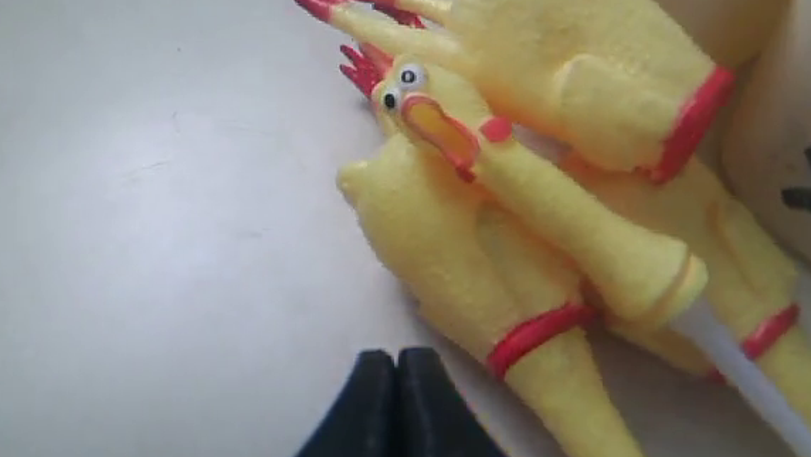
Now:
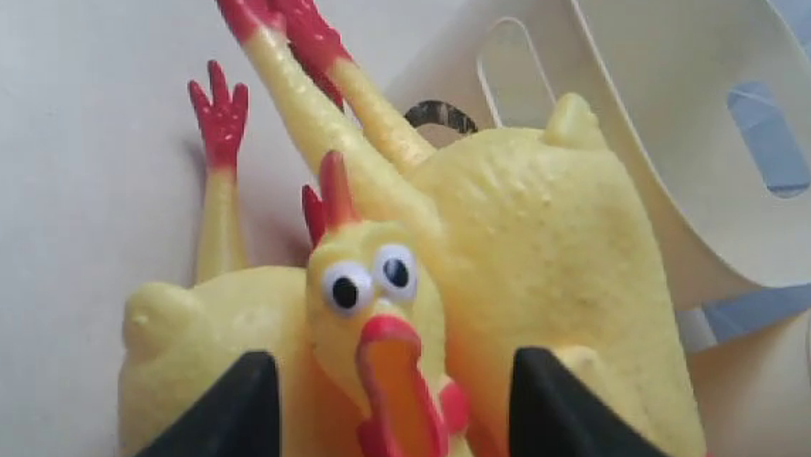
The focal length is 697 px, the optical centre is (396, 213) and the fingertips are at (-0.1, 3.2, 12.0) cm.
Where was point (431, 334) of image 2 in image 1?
[461, 99]
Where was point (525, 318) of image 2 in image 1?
[527, 62]
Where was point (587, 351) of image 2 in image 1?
[582, 56]
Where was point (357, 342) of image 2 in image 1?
[402, 117]
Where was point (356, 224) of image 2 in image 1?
[391, 69]
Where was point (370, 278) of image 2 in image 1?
[397, 87]
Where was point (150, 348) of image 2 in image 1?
[354, 195]
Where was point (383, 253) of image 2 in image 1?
[400, 72]
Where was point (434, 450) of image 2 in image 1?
[471, 148]
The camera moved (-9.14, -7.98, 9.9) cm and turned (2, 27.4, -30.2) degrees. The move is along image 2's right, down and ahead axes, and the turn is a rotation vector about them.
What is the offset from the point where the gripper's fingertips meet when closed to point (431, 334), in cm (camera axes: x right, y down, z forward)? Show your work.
Match in image 1: (461, 99)
Lens distortion: small
With the camera's turn undone = (461, 99) rotated by (-2, -27.4, 30.2) degrees = (178, 78)
Disparity in y = 78 - 334 = -256 px
Pixels from centre = 78 - 213 = -135 px
Depth = (focal length * move down - pixels from centre * move ahead) / disparity = (697 * (-7.98) - (-135) * 9.9) / (-256) = (-5562.06 - (-1336.5)) / (-256) = -4225.56 / (-256) = 16.5 cm
Right of the camera = (x - centre x) * depth / focal length = (431 - 396) * 16.5 / 697 = 0.8 cm
Down from the camera = (y - centre y) * depth / focal length = (334 - 213) * 16.5 / 697 = 2.9 cm
From the fingertips = (right, down, depth) - fingertips = (0.8, 2.9, 16.5) - (-0.1, 3.2, 12.0) = (0.9, -0.3, 4.5) cm
Between the fingers? no
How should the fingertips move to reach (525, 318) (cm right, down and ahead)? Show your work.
Match in image 1: (527, 62)
Lens distortion: small
With the camera's turn undone = (527, 62) rotated by (-2, -27.4, 30.2) degrees = (256, 85)
Disparity in x = 256 - 525 = -269 px
Pixels from centre = 256 - 396 = -140 px
Depth = (focal length * move right - pixels from centre * move ahead) / disparity = (697 * (-9.14) - (-140) * 9.9) / (-269) = (-6370.58 - (-1386)) / (-269) = -4984.58 / (-269) = 18.5 cm
Right of the camera = (x - centre x) * depth / focal length = (525 - 396) * 18.5 / 697 = 3.4 cm
Down from the camera = (y - centre y) * depth / focal length = (318 - 213) * 18.5 / 697 = 2.8 cm
From the fingertips = (right, down, depth) - fingertips = (3.4, 2.8, 18.5) - (-0.1, 3.2, 12.0) = (3.5, -0.4, 6.5) cm
Between the fingers? no
